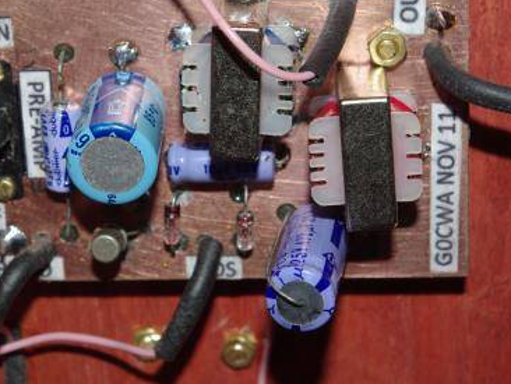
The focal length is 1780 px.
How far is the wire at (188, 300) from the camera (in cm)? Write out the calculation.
Edge pixels: (218, 240), (166, 362)
Physical size ≈ 2.2 cm
Apparent size = √((218 − 166)² + (362 − 240)²) = 133 px
Depth = focal length × physical size / apparent size = 1780 × 2.2 / 133 = 29.4 cm
